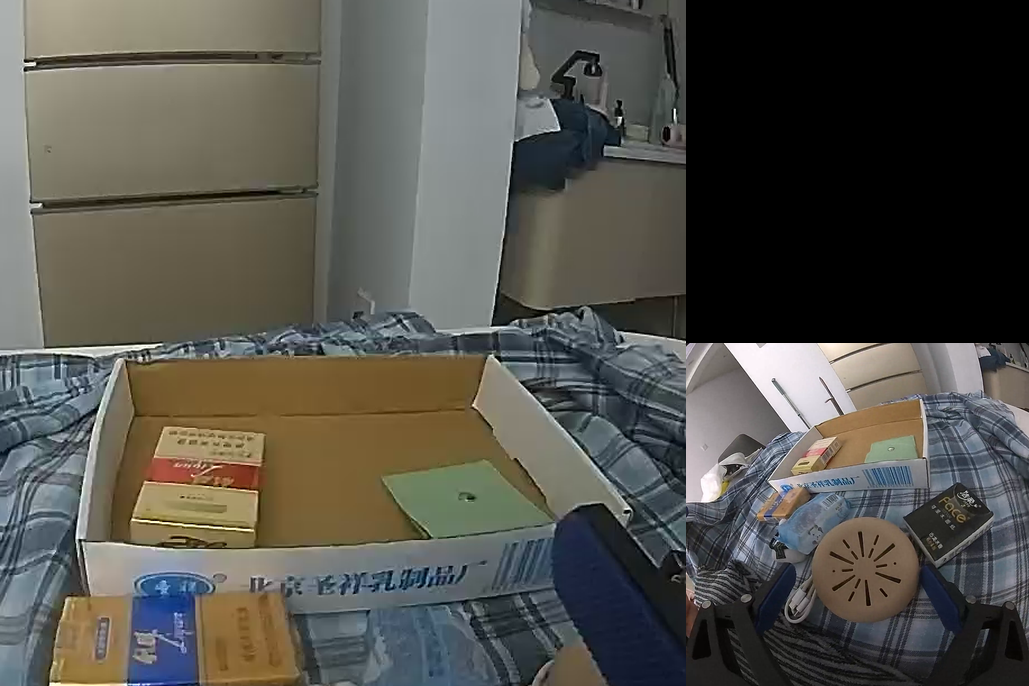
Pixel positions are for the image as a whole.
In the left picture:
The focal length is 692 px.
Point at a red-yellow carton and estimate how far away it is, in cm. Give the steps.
Location: (201, 484)
Edge pixels: (142, 483), (259, 493)
Size in the image = √((259 − 142)² + (493 − 483)²) = 117 px
True size ≈ 5.5 cm
Depth = focal length × true size ÷ size in the image = 692 × 5.5 ÷ 117 = 32.5 cm
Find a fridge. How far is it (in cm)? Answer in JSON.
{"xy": [173, 1], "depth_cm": 107.6}
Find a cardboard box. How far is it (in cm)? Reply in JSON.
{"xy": [313, 568], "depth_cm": 25.6}
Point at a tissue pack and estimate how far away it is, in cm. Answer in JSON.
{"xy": [431, 681], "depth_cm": 18.5}
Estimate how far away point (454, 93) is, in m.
1.36
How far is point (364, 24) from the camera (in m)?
1.55
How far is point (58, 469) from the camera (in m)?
0.35
